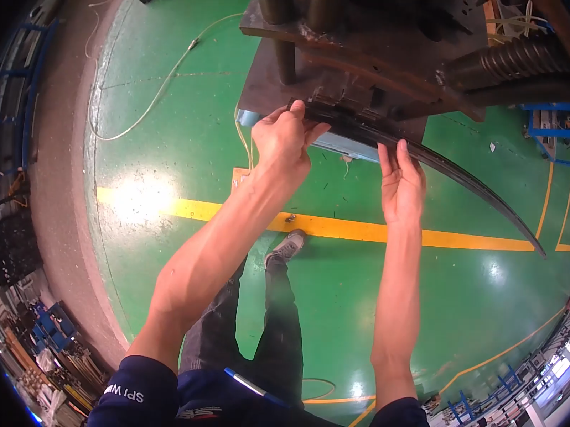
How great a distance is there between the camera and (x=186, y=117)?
3.130 feet

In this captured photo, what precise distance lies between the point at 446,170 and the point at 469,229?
1.344 metres

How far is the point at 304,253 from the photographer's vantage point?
1152mm

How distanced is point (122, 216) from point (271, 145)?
4.360 ft

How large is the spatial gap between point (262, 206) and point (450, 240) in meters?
1.301

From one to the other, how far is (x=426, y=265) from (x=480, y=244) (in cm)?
44.5

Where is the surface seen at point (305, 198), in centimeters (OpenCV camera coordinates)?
(9.9, -7.6, 107.8)

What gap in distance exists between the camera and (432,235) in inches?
41.25

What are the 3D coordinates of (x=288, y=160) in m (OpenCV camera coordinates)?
(0.003, -0.055, 0.223)

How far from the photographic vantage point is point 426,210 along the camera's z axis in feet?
3.418

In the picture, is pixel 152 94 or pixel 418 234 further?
pixel 152 94

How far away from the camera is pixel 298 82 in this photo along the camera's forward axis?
315 millimetres

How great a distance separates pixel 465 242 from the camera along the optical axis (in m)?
1.035

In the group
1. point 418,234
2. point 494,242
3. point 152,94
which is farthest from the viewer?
point 494,242

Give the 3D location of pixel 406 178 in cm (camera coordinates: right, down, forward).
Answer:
(17.2, -5.0, 27.4)

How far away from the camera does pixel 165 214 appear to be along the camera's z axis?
1.105 meters

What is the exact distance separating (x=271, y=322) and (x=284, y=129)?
0.605 meters

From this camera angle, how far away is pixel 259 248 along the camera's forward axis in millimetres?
1144

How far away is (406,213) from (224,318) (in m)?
0.500

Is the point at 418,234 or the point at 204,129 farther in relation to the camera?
the point at 204,129

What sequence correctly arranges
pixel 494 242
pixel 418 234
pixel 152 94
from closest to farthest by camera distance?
pixel 418 234 → pixel 152 94 → pixel 494 242

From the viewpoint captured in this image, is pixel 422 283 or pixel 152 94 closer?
pixel 152 94

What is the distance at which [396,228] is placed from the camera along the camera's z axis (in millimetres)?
292
